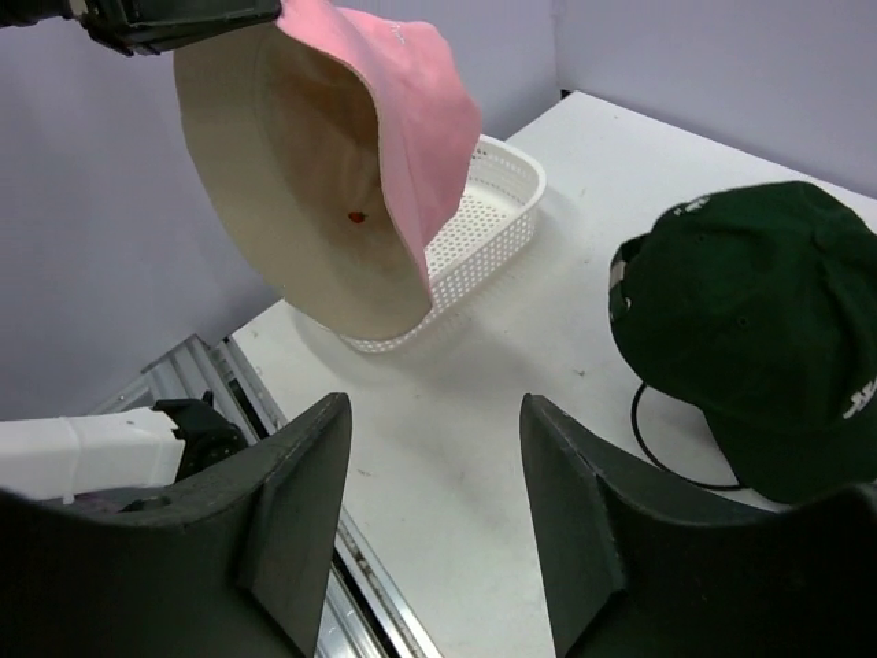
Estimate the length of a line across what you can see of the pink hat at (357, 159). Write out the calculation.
Physical span ≈ 22.2 cm
Opposite edges: (224, 223), (475, 104)
Span in pixels = √((475 − 224)² + (223 − 104)²) = 278 px
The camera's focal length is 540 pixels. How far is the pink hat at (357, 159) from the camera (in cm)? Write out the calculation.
Distance = focal length × physical span / span in pixels = 540 × 22.2 / 278 = 43.1 cm
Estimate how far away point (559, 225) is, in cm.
74.0
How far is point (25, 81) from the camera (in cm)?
52.2
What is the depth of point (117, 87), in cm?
57.0
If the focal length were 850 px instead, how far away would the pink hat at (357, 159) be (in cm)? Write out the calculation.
Distance = focal length × physical span / span in pixels = 850 × 22.2 / 278 = 67.9 cm
